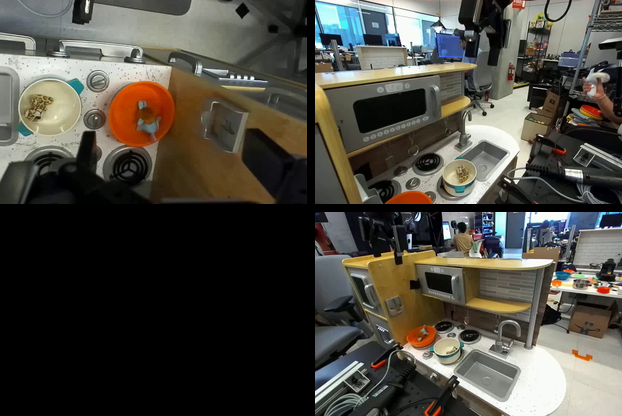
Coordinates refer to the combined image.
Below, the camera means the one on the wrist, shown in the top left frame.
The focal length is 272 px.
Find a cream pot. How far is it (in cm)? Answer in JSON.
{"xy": [66, 106], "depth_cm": 59.5}
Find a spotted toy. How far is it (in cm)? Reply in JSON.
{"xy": [39, 103], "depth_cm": 56.4}
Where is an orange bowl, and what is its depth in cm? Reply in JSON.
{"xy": [124, 109], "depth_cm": 64.4}
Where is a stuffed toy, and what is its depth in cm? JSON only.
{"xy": [148, 119], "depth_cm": 65.1}
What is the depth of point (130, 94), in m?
0.629
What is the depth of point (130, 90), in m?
0.621
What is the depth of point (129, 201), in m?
0.087
